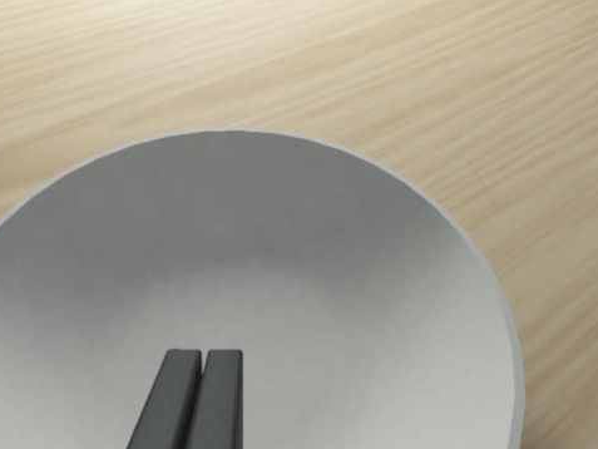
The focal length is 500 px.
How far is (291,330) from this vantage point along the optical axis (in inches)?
7.93

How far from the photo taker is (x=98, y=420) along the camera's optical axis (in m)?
0.171

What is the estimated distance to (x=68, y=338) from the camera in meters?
0.186

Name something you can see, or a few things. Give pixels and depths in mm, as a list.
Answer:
- bowl [206,266]: 219 mm

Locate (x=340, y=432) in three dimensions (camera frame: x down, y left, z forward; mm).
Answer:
(72, -14, 176)

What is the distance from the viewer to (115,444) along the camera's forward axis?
0.546ft

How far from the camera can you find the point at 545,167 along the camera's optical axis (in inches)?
11.32

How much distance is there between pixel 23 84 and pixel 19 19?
9.3 centimetres

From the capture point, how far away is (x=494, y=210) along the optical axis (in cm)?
26.2

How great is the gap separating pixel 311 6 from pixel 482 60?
0.457ft

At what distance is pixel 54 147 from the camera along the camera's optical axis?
0.887 ft

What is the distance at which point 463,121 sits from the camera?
12.28 inches

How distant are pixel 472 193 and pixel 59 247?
201mm

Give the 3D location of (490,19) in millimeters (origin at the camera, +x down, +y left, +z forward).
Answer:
(-162, -151, 407)
